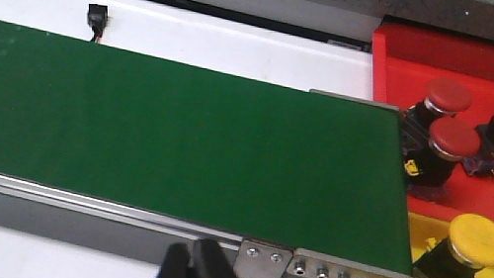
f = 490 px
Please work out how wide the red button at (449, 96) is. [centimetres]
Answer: Looks like 3.5 centimetres.
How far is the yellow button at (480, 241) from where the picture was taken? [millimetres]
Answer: About 316 millimetres from the camera.
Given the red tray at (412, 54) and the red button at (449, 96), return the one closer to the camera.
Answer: It's the red button.
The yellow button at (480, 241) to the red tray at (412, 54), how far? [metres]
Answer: roughly 0.285 metres
